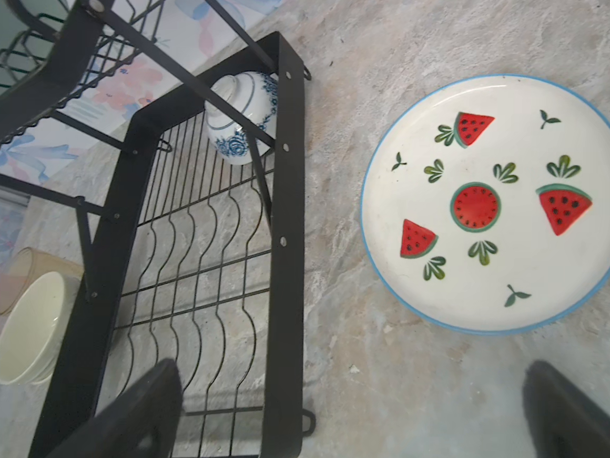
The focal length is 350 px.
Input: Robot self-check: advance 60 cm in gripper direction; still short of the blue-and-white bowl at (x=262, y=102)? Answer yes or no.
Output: No
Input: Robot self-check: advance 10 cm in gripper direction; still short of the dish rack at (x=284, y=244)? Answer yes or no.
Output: Yes
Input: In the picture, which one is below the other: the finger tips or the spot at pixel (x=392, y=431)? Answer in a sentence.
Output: In the picture, the spot at pixel (x=392, y=431) is below the finger tips.
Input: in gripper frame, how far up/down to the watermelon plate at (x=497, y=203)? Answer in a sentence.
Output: The up/down offset of the watermelon plate at (x=497, y=203) from the tool axis, in the tool frame, is 5.7 cm down.
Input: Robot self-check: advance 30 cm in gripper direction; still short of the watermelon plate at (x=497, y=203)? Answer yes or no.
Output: No
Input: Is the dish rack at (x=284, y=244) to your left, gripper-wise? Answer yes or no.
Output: Yes
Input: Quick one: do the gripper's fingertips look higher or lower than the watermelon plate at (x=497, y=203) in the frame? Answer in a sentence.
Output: The gripper's fingertips are lower in the frame.
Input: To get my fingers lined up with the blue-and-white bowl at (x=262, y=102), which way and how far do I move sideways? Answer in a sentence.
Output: Centering the tool tip on the blue-and-white bowl at (x=262, y=102) calls for a sideways translation of 9.7 cm left.
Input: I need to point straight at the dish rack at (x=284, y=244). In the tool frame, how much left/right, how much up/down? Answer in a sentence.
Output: The in-plane displacement from the gripper axis to the dish rack at (x=284, y=244) amounts to 5.8 cm left and 10.3 cm down.
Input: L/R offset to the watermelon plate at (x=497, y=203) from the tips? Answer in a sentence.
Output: To be in line with the watermelon plate at (x=497, y=203), the fingertips should slide 11.9 cm right.
